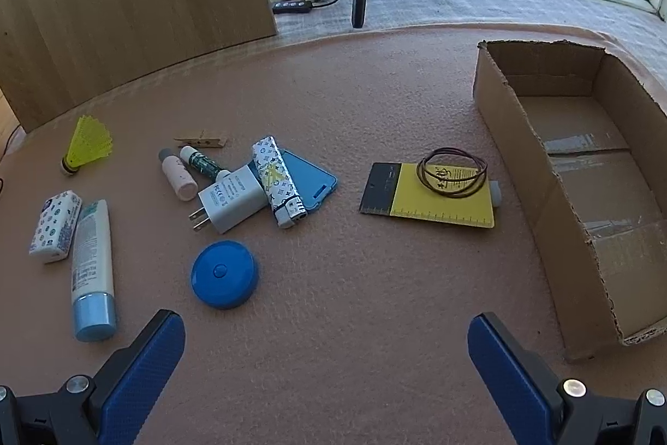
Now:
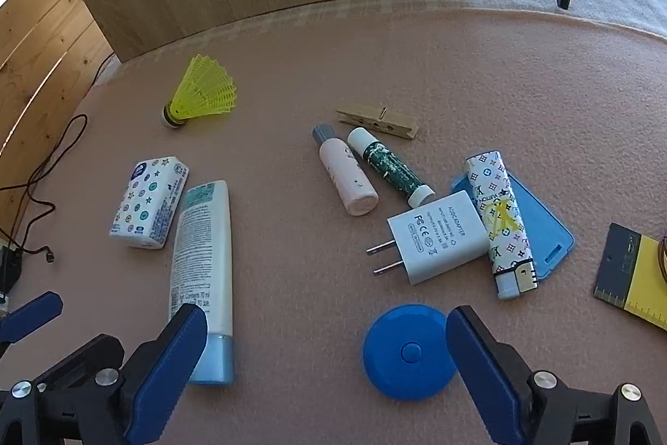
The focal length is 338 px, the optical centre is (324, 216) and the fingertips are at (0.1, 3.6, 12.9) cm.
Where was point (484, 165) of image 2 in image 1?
[261, 146]
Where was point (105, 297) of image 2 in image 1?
[29, 305]
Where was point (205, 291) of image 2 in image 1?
[93, 265]
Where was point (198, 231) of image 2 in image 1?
[87, 231]
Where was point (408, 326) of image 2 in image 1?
[217, 256]
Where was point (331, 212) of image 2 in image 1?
[171, 203]
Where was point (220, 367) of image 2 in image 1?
[104, 313]
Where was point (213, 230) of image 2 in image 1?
[97, 228]
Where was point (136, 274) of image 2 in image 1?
[50, 281]
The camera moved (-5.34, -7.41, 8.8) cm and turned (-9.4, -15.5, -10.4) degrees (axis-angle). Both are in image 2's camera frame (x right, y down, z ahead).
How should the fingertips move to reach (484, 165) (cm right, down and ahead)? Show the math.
Match in image 1: (261, 146)
Lens distortion: too large to triangulate
Depth by eye ≈ 17.2 cm
Right of the camera ≈ 8.9 cm
Down from the camera ≈ -2.9 cm
Offset = (right, down, depth) - fingertips = (8.9, -2.9, 17.2) - (0.1, 3.6, 12.9) = (8.8, -6.5, 4.3) cm
Between the fingers? no
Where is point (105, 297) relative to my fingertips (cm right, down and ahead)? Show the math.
Match in image 1: (29, 305)
Lens distortion: noticeable, but triangulation still works here
With the camera's turn undone = (29, 305) rotated by (9.4, 15.5, 10.4) degrees = (161, 201)
Disparity in y = 201 - 297 = -96 px
Pixels from centre = 201 - 216 = -15 px
Depth = (focal length · move down - pixels from centre · move ahead) / disparity = (338 · (-7.41) - (-15) · 8.8) / (-96) = (-2504.58 - (-132)) / (-96) = -2372.58 / (-96) = 24.7 cm
Right of the camera ≈ -19.4 cm
Down from the camera ≈ 7.1 cm
Offset = (right, down, depth) - fingertips = (-19.4, 7.1, 24.7) - (0.1, 3.6, 12.9) = (-19.5, 3.5, 11.8) cm
Between the fingers? no
